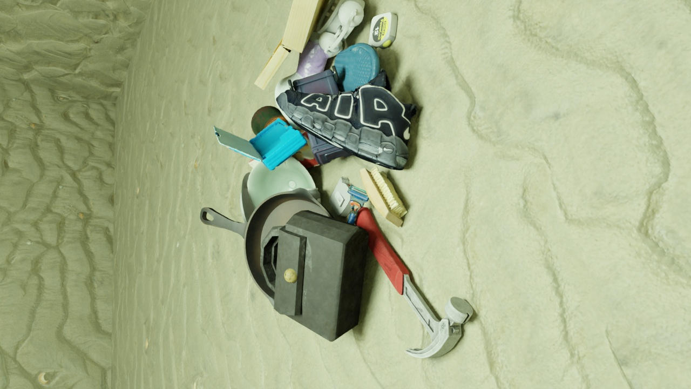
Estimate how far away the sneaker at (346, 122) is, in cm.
84.0
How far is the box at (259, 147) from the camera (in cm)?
101.3
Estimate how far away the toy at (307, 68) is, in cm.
109.7
